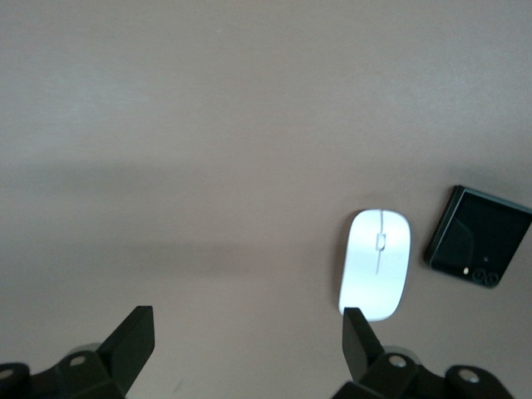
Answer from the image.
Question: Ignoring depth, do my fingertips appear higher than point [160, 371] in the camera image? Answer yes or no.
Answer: yes

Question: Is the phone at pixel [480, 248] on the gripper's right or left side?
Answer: right

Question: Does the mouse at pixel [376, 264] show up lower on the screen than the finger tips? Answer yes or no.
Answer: no

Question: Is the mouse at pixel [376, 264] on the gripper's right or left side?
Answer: right

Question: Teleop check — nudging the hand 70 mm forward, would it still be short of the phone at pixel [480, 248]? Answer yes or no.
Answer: yes

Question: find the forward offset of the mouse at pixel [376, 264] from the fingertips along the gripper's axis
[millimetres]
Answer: 127 mm

